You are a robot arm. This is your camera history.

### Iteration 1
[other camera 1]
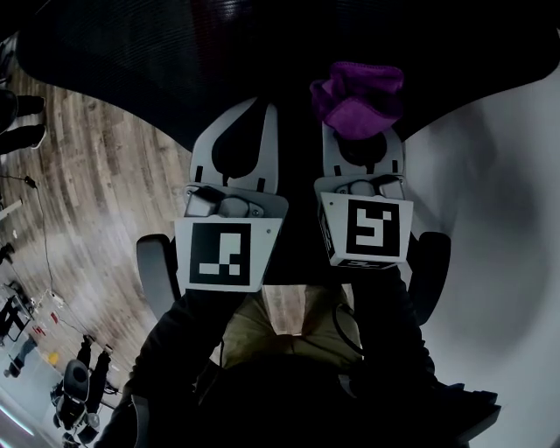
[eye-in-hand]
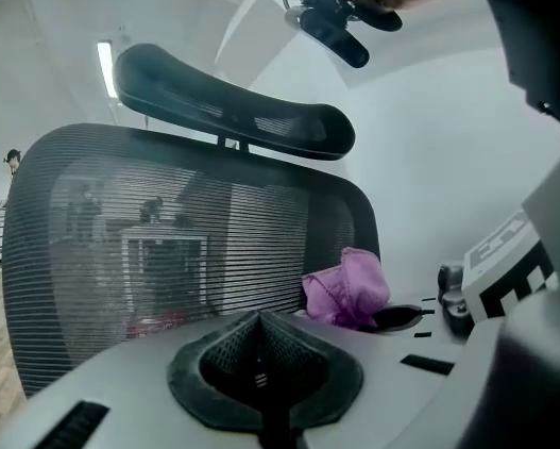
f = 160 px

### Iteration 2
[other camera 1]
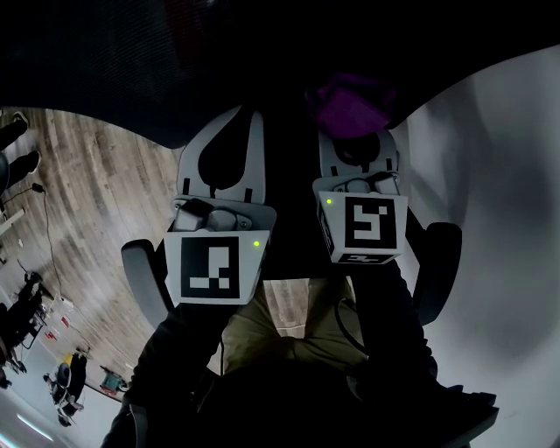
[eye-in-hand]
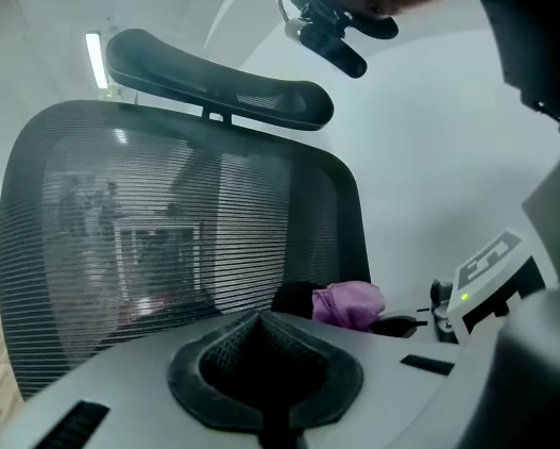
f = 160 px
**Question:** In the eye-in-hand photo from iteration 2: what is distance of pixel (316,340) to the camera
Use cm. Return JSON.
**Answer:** {"value_cm": 6.7}

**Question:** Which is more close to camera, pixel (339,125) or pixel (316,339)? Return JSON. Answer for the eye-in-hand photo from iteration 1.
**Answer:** {"value": "pixel (316,339)"}


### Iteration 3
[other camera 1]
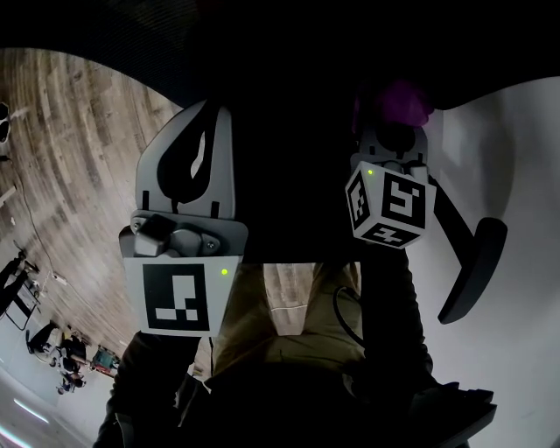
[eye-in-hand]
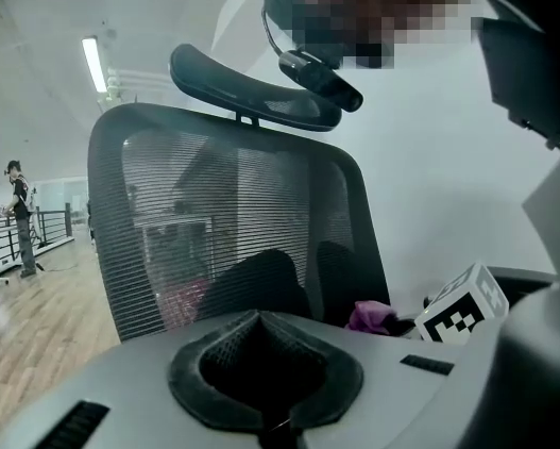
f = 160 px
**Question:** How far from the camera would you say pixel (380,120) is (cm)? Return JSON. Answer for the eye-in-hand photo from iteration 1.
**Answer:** {"value_cm": 38.1}

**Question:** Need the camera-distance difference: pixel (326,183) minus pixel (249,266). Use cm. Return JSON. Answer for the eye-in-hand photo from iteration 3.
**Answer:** {"value_cm": 12.7}

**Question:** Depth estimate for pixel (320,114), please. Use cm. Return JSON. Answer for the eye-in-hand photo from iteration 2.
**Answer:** {"value_cm": 25.4}

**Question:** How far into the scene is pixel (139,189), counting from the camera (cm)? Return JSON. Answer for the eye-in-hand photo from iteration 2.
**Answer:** {"value_cm": 10.9}

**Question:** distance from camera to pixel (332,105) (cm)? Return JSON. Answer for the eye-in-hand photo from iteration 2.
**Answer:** {"value_cm": 26.0}

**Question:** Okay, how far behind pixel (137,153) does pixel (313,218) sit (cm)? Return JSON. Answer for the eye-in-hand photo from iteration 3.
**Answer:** {"value_cm": 11.4}

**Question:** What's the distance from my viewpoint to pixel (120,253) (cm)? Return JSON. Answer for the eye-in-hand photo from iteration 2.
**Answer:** {"value_cm": 8.7}

